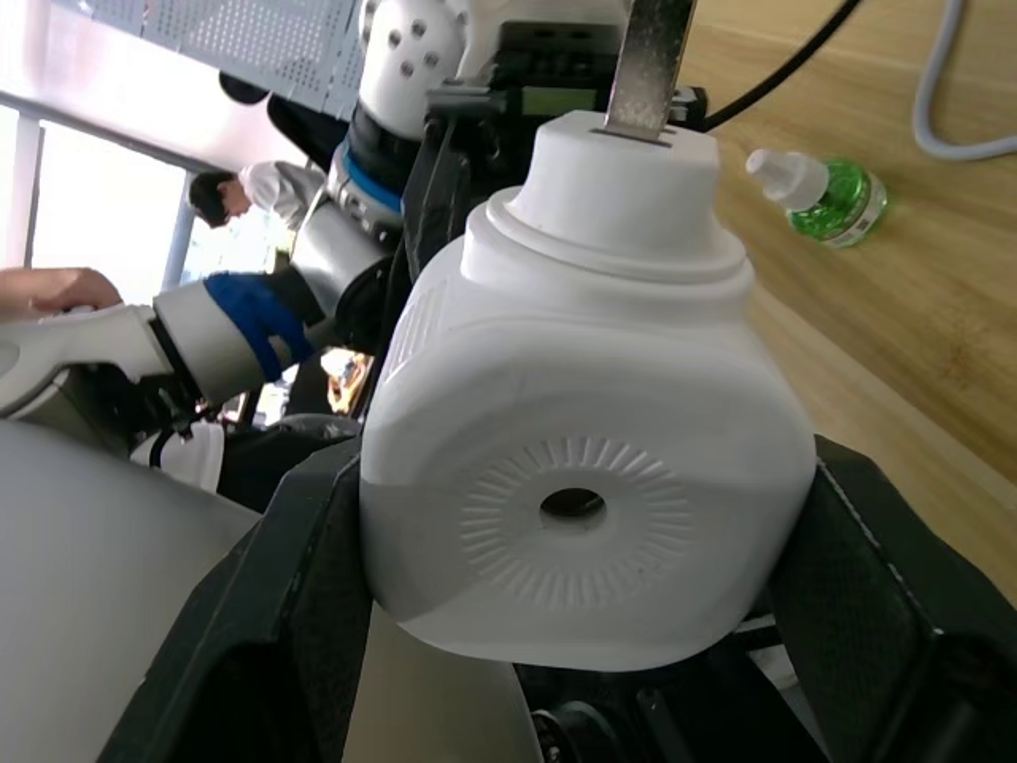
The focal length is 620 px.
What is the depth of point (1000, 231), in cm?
28.7
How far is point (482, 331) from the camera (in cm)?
6.9
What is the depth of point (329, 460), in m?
0.086
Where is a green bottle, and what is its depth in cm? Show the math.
Position in the image: (835, 202)
Endpoints: (796, 231), (827, 161)
Span in the image = √((827 − 796)² + (231 − 161)²) = 77 px
Real span ≈ 4.1 cm
Distance = focal length × real span ÷ span in the image = 620 × 4.1 ÷ 77 = 33.0 cm
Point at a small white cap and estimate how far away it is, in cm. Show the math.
Position in the image: (792, 178)
Endpoints: (750, 154), (821, 196)
Span in the image = √((821 − 750)² + (196 − 154)²) = 82 px
Real span ≈ 4.6 cm
Distance = focal length × real span ÷ span in the image = 620 × 4.6 ÷ 82 = 34.8 cm
